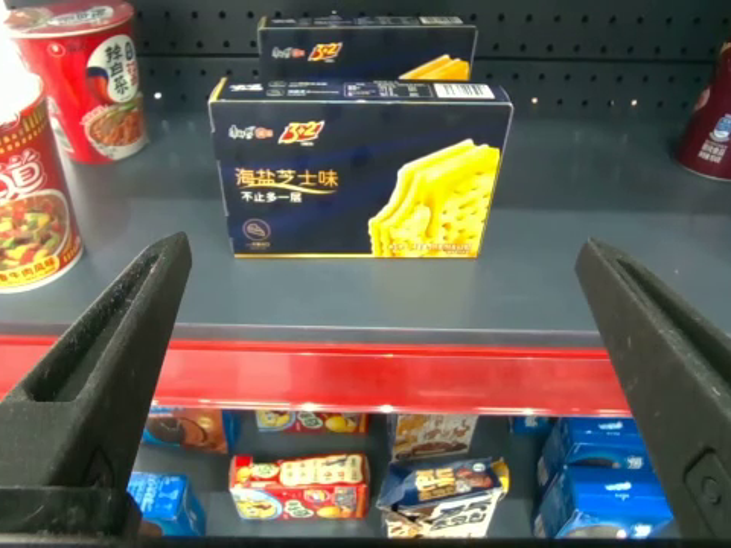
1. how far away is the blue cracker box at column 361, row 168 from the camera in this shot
28 centimetres or so.
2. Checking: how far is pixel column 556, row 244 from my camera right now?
Approximately 33 centimetres.
